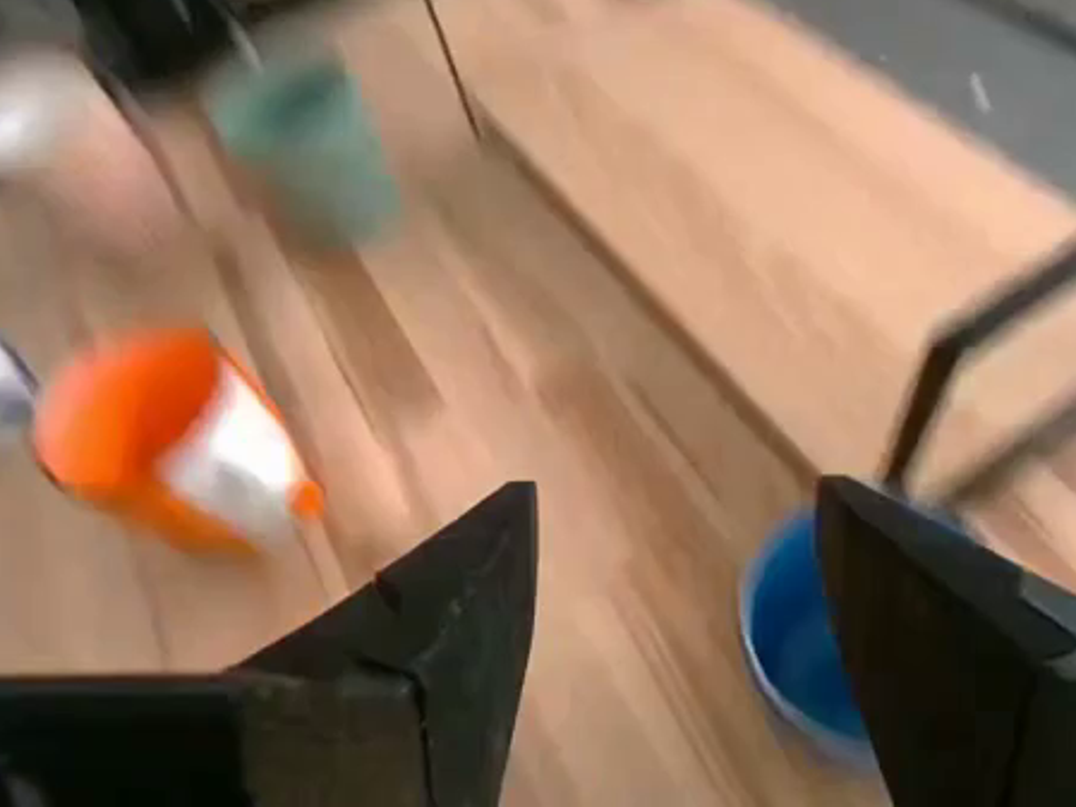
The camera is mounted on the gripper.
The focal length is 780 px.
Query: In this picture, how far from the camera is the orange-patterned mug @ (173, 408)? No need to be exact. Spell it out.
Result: Thirty-seven centimetres.
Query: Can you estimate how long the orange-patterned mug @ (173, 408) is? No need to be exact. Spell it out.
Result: Twelve centimetres.
